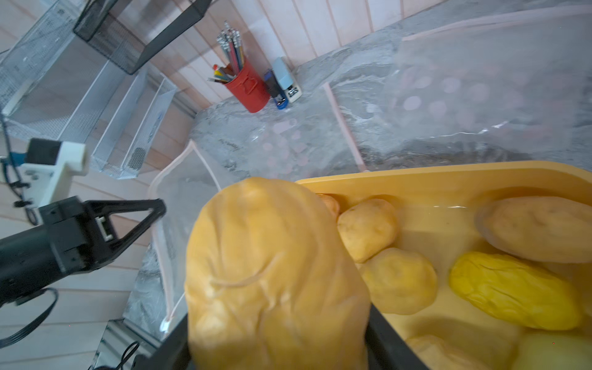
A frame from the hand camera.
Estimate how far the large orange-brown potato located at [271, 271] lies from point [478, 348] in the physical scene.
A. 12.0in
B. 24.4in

A

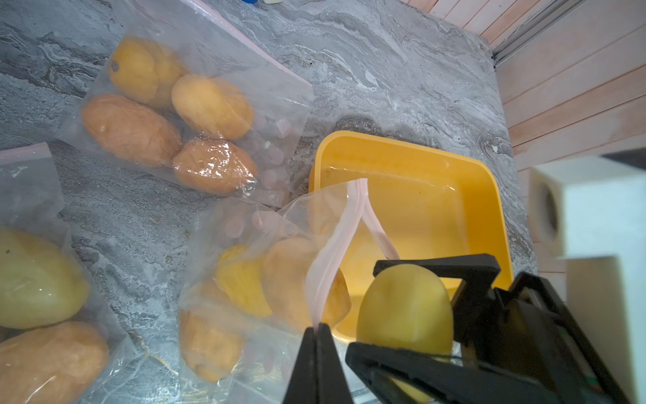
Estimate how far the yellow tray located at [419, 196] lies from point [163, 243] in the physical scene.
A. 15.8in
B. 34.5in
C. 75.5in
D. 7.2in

A

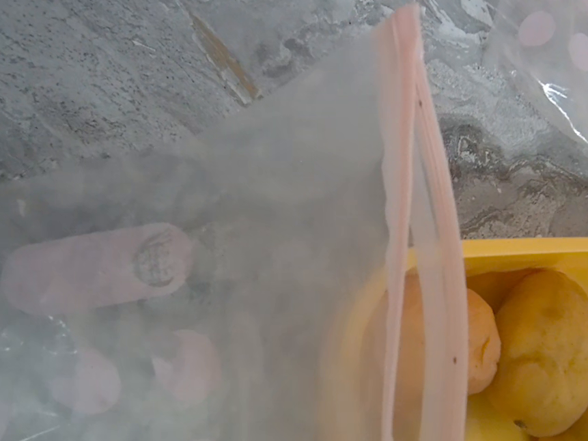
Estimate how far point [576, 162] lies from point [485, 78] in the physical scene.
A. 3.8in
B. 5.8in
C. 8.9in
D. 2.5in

A

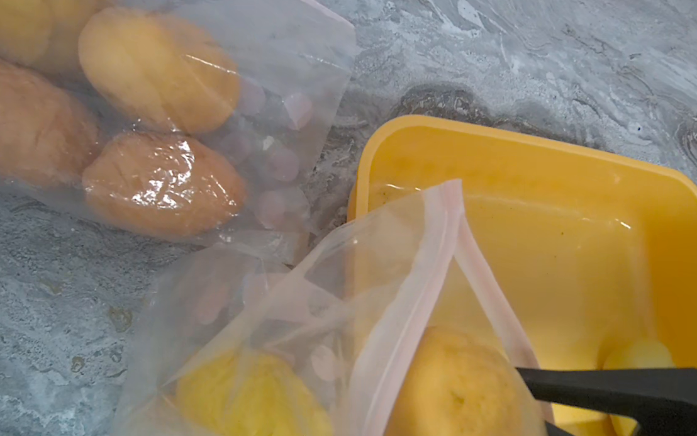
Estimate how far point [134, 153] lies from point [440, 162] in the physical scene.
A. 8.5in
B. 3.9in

A

